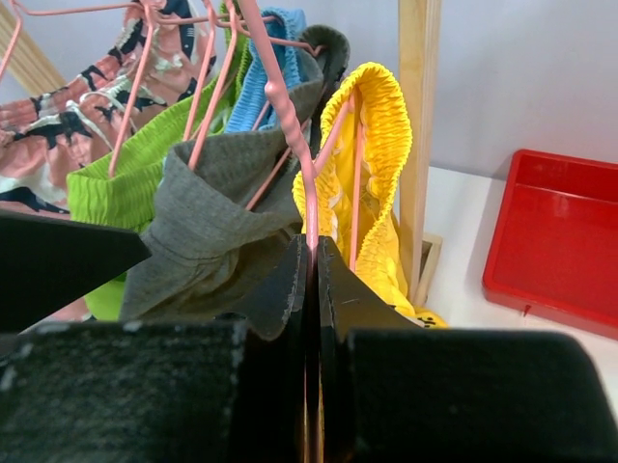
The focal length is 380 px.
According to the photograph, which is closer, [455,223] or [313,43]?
[313,43]

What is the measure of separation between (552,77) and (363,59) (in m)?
0.288

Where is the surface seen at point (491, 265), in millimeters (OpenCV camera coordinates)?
(266, 69, 548)

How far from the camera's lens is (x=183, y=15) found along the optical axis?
45.5 cm

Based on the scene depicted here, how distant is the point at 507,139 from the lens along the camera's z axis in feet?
2.127

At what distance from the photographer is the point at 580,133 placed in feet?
1.929

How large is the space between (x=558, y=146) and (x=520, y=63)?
170 millimetres

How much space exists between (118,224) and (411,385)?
0.305 meters

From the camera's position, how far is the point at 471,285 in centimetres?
61.1

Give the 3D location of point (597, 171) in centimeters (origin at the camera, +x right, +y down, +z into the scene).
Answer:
(47.0, -7.7, 60.7)

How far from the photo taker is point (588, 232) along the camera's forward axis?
61.2 centimetres

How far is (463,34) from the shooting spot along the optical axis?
0.539 metres

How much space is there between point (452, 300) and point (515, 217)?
19.5 centimetres

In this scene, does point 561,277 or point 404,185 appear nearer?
point 404,185

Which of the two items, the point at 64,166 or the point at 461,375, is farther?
the point at 64,166

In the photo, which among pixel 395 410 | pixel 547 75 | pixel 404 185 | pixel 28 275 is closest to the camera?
pixel 395 410

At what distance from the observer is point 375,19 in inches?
22.56

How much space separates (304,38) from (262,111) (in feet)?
0.269

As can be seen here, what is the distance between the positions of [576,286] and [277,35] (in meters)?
0.561

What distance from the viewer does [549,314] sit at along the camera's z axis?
516 millimetres

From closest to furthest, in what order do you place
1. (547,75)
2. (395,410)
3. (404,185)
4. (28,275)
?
1. (395,410)
2. (28,275)
3. (404,185)
4. (547,75)

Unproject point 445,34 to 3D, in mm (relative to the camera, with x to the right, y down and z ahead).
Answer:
(196, -270, 547)

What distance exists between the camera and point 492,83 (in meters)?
0.581
